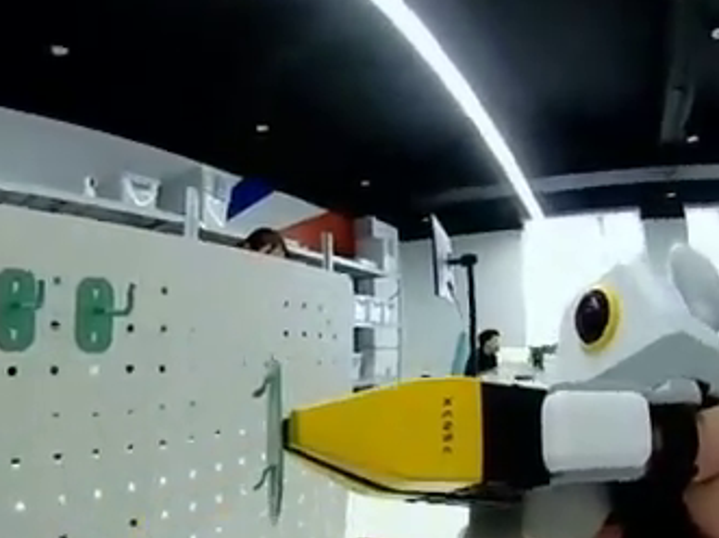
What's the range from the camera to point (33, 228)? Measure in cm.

20.2 cm

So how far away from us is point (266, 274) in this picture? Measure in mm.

370 mm

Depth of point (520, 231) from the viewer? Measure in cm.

567.9 cm

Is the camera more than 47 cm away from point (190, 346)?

no

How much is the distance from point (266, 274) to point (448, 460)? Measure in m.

0.291 m

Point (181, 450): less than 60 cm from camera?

yes

